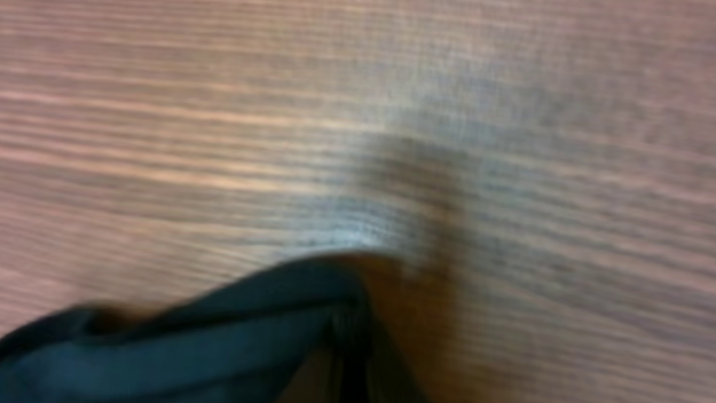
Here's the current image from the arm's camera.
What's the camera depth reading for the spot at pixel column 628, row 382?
0.100 m

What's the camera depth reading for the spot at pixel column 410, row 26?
0.111 m

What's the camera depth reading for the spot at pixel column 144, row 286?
0.121 m

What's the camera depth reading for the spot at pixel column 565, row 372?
0.102 m

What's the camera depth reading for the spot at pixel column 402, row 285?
0.109 m

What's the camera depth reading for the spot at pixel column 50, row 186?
0.127 m

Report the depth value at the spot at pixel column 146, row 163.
0.122 m

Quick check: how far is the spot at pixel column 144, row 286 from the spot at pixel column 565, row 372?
0.130 m

